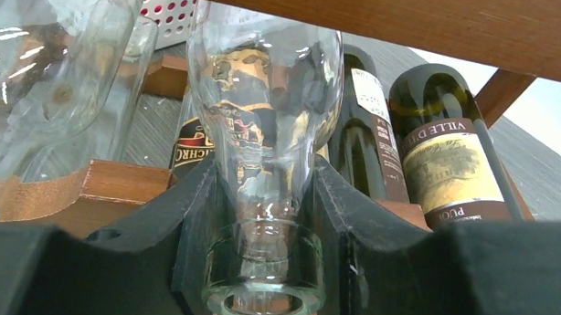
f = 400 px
Question: Are you pointing at the labelled wine bottle seen at (360, 145) closely enough that the miss is under 4.8 centimetres? Return JSON.
Answer: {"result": false}

